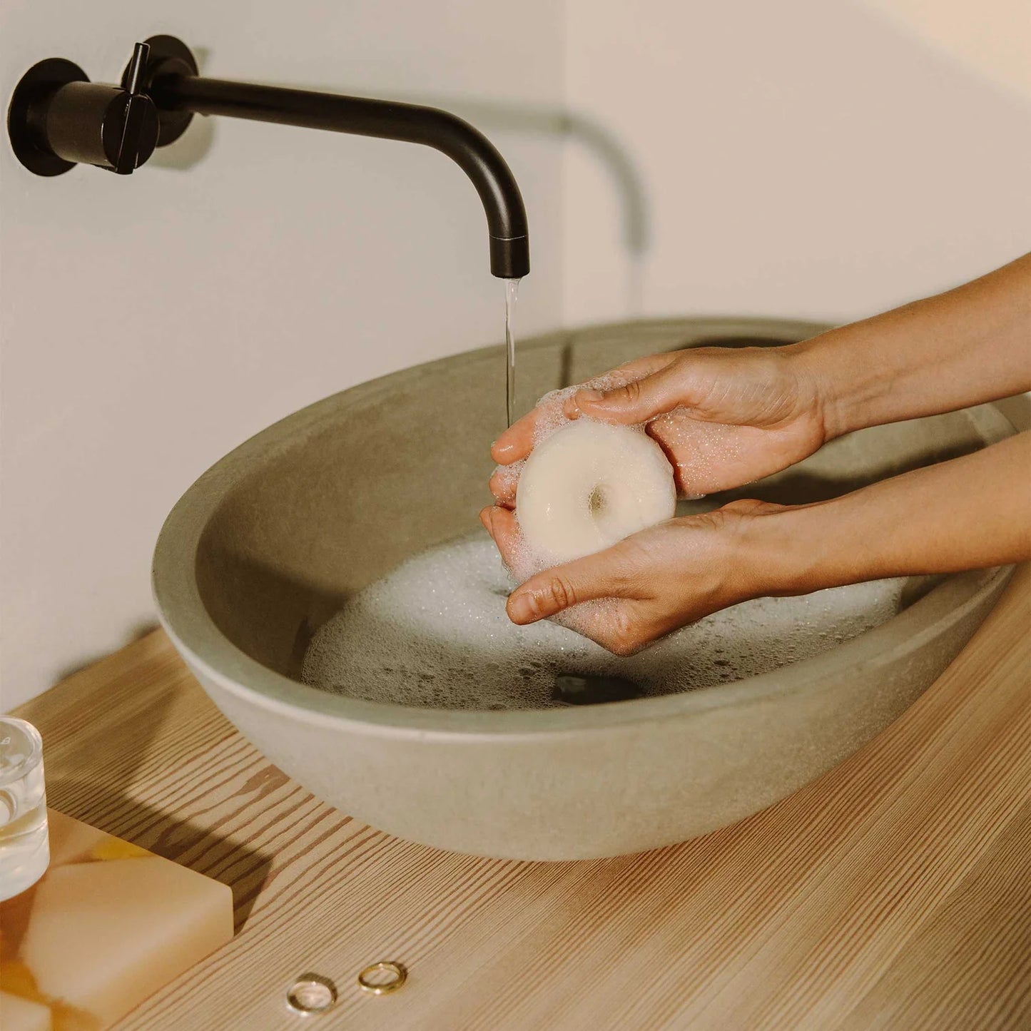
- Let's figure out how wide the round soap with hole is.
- 8.5 cm
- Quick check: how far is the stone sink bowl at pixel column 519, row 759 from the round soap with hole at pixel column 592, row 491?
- 23.7 cm
